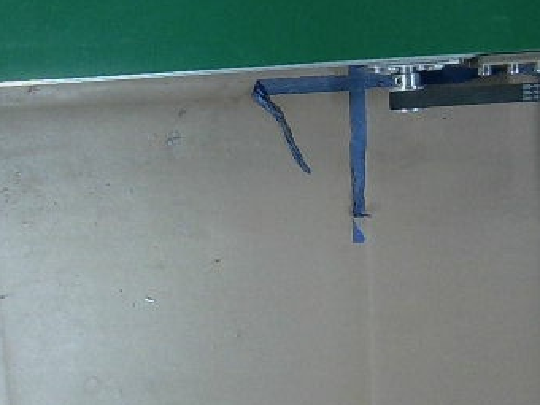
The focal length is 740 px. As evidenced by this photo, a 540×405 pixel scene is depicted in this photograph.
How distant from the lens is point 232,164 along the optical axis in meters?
0.47

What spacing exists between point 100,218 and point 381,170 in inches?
7.26

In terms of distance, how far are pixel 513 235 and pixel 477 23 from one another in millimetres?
148

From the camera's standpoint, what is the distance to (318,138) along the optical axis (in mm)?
470

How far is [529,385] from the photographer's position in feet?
1.58

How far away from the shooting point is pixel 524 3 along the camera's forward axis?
388mm

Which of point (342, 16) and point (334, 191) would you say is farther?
point (334, 191)

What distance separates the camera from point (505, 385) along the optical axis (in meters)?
0.48

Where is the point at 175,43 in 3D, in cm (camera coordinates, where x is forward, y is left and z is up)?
(39.6, 5.1, 8.5)

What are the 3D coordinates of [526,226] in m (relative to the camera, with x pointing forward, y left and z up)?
(0.471, -0.162, -0.015)

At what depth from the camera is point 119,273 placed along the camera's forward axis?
485mm

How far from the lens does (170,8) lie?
0.39 meters

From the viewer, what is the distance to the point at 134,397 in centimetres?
49.3

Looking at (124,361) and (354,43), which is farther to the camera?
(124,361)

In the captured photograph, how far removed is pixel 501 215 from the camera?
0.47 metres

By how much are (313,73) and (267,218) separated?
96 millimetres

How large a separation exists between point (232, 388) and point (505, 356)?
18.0cm

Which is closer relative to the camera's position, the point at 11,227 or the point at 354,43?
the point at 354,43

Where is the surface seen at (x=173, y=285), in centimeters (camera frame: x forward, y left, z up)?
(48.4, 6.3, -5.4)

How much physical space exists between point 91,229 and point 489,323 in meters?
0.27

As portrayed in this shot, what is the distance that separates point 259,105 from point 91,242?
0.465ft
